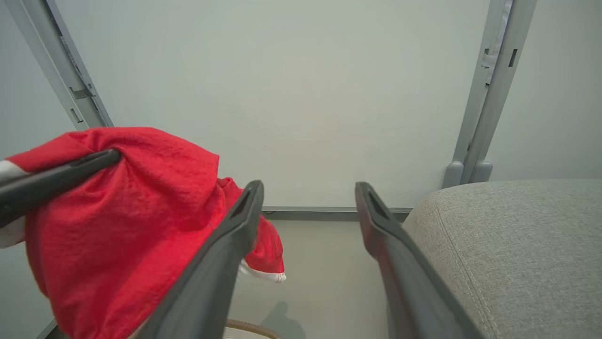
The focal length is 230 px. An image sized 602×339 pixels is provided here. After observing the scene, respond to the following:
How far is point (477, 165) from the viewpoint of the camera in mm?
570

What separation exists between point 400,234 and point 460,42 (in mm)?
547

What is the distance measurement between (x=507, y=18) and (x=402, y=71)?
211mm

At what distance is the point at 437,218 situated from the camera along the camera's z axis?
0.316 m

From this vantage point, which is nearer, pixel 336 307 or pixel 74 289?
pixel 74 289

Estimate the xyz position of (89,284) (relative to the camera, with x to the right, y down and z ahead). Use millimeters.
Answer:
(-152, 83, 157)

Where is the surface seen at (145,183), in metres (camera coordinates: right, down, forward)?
(-0.128, 0.012, 0.186)

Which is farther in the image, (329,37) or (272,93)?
(272,93)

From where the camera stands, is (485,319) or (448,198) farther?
(448,198)

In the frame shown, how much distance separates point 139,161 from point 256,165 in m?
0.484

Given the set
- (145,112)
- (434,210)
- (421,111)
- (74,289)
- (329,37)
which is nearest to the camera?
(74,289)

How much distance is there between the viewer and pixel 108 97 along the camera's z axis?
2.003 ft

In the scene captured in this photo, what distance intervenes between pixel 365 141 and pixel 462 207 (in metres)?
0.310

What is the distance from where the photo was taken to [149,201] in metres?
0.184

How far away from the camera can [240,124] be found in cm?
60.6

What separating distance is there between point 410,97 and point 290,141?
305mm

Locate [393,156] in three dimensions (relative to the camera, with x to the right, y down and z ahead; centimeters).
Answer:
(24.1, -3.3, 59.5)

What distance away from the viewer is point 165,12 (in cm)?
48.5

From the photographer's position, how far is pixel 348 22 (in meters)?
0.459

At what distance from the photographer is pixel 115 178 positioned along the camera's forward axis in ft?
0.558

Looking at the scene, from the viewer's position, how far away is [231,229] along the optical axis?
0.080 metres

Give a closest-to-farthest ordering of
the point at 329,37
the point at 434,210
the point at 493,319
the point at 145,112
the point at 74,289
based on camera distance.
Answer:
the point at 74,289 < the point at 493,319 < the point at 434,210 < the point at 329,37 < the point at 145,112

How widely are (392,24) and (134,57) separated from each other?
1.963 feet
